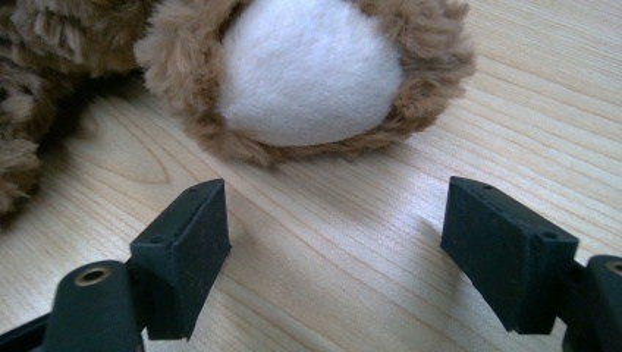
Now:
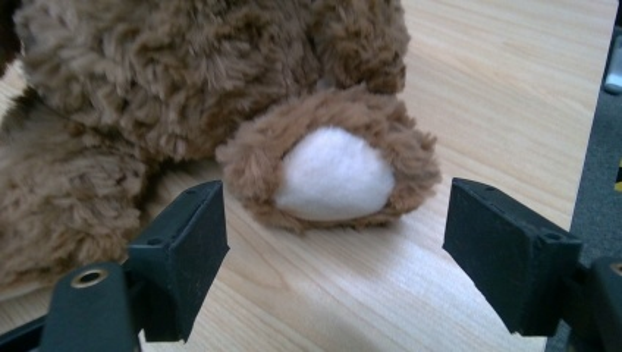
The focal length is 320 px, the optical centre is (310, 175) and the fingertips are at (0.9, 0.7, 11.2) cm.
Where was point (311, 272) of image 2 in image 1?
[287, 219]
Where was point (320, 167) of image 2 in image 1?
[281, 51]
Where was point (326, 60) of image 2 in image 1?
out of view
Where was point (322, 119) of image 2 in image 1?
out of view
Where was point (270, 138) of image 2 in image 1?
[200, 7]
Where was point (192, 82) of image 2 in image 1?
out of view
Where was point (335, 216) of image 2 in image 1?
[314, 137]
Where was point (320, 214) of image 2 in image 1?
[291, 135]
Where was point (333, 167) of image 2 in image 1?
[303, 50]
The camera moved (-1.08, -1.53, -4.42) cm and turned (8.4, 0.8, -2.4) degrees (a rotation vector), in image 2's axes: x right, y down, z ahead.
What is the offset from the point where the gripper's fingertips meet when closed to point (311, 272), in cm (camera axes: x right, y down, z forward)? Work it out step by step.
Match in image 1: (287, 219)
Lens distortion: small
Without the rotation = (287, 219) rotated by (-8.4, -0.8, 2.4) degrees = (279, 267)
Parallax in x = 279 - 311 = -32 px
Pixels from centre = 279 - 310 = -31 px
Depth = (focal length · move right - pixels from centre · move ahead) / parallax = (320 · (-1.08) - (-31) · (-4.42)) / (-32) = (-345.6 - 137.02) / (-32) = -482.62 / (-32) = 15.1 cm
Right of the camera = (x - centre x) · depth / focal length = (311 - 310) · 15.1 / 320 = 0.0 cm
Down from the camera = (y - centre y) · depth / focal length = (272 - 175) · 15.1 / 320 = 4.6 cm
Offset = (right, down, depth) - fingertips = (0.0, 4.6, 15.1) - (0.9, 0.7, 11.2) = (-0.9, 3.9, 3.9) cm
Between the fingers? no
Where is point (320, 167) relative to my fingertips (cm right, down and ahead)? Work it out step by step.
Match in image 1: (281, 51)
Lens distortion: small
Without the rotation = (281, 51) rotated by (-8.4, -0.8, 2.4) degrees = (282, 101)
Parallax in y = 101 - 167 = -66 px
Pixels from centre = 101 - 175 = -74 px
Depth = (focal length · move down - pixels from centre · move ahead) / parallax = (320 · (-1.53) - (-74) · (-4.42)) / (-66) = (-489.6 - 327.08) / (-66) = -816.68 / (-66) = 12.4 cm
Right of the camera = (x - centre x) · depth / focal length = (320 - 310) · 12.4 / 320 = 0.4 cm
Down from the camera = (y - centre y) · depth / focal length = (167 - 175) · 12.4 / 320 = -0.3 cm
Offset = (right, down, depth) - fingertips = (0.4, -0.3, 12.4) - (0.9, 0.7, 11.2) = (-0.5, -1.0, 1.2) cm
Between the fingers? maybe
